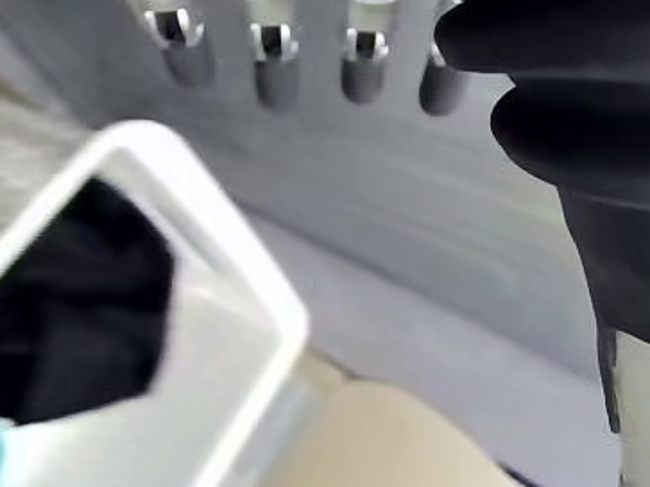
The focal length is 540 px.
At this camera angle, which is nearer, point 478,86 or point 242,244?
point 478,86

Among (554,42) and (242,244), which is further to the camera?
(242,244)

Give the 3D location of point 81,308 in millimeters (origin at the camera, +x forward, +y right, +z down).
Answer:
(313, -138, 36)

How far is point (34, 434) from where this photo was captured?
36.5 cm

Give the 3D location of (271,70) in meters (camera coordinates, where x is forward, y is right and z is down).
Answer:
(0.181, -0.019, -0.060)

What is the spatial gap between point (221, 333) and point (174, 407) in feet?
0.19

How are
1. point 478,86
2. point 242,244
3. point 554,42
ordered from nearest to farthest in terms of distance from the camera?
point 554,42 < point 478,86 < point 242,244

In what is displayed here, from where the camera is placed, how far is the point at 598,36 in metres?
0.05

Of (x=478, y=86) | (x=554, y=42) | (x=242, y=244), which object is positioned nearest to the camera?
(x=554, y=42)

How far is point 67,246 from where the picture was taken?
0.30m

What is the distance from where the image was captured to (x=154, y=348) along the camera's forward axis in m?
0.36

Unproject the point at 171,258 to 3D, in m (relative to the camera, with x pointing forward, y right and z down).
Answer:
(0.350, -0.099, 0.009)

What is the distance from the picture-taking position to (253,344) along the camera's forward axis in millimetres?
400

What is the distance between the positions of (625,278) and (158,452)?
0.36 m

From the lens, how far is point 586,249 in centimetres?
7.1

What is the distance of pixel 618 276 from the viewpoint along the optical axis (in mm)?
68

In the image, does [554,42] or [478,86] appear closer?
[554,42]

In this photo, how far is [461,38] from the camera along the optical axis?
6.3 cm

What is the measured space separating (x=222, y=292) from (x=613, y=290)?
33.1 cm

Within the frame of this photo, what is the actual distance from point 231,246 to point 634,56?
29.2cm

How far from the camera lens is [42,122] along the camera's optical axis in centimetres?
21.9
